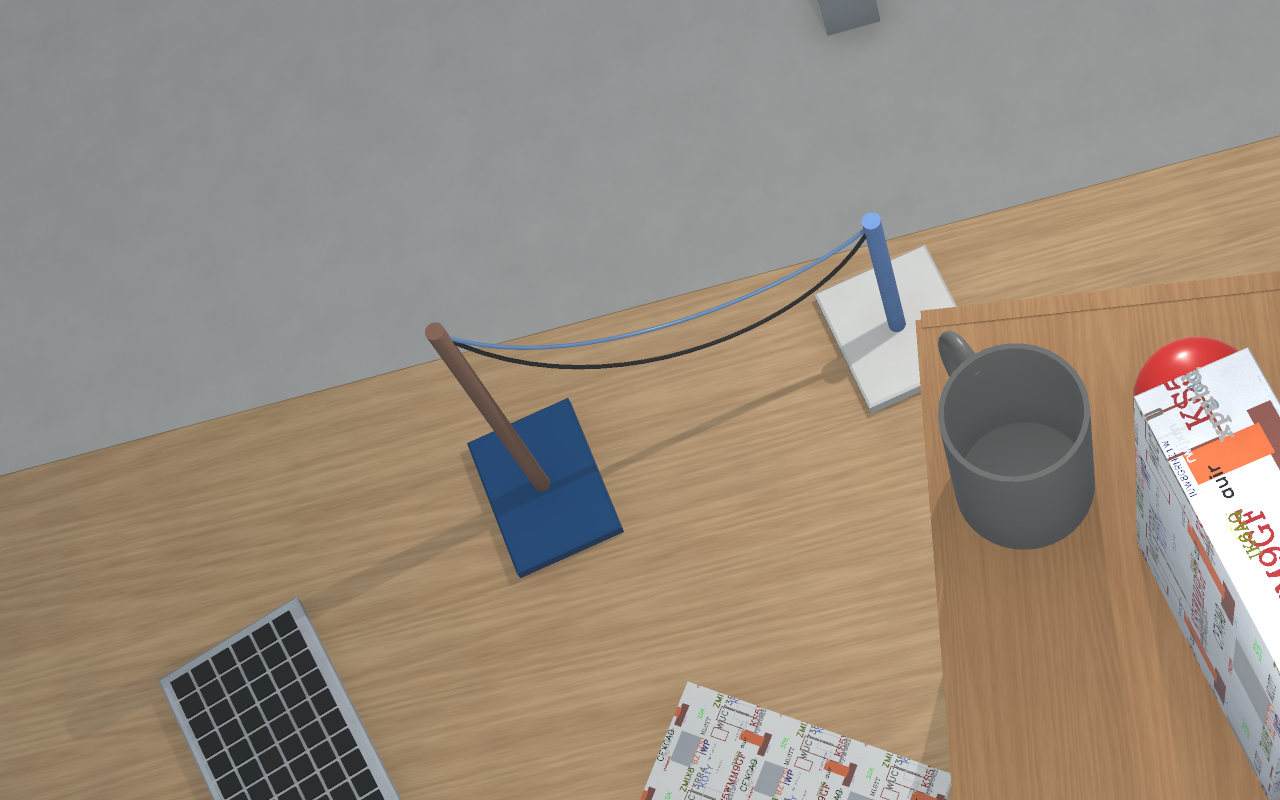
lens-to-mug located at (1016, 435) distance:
1.2m
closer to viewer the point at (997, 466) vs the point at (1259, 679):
the point at (1259, 679)
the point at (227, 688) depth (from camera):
1.7m
